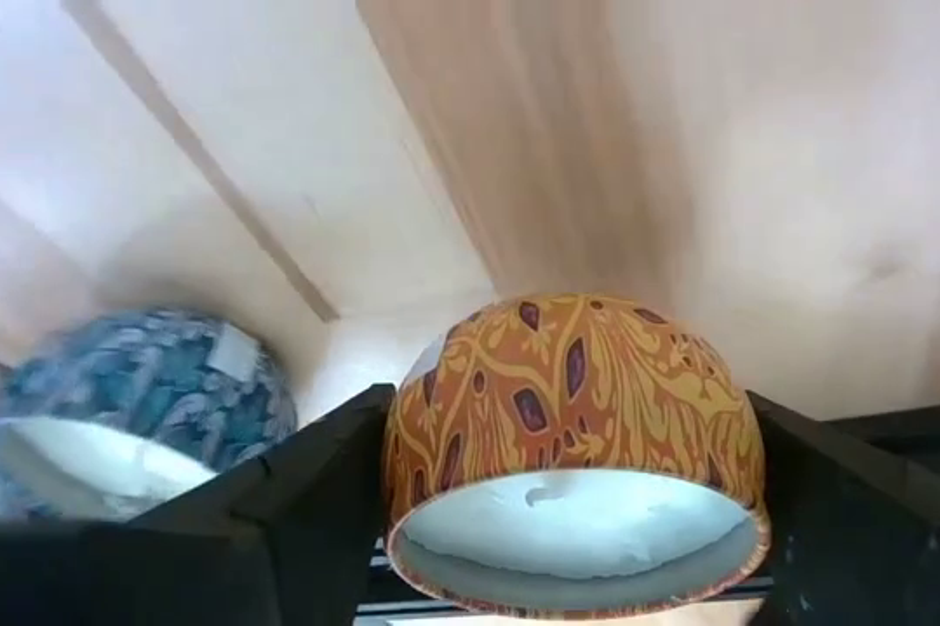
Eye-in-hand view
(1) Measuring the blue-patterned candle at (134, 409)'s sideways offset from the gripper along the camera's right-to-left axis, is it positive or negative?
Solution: positive
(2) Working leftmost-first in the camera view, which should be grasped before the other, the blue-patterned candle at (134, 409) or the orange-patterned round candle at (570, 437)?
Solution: the blue-patterned candle
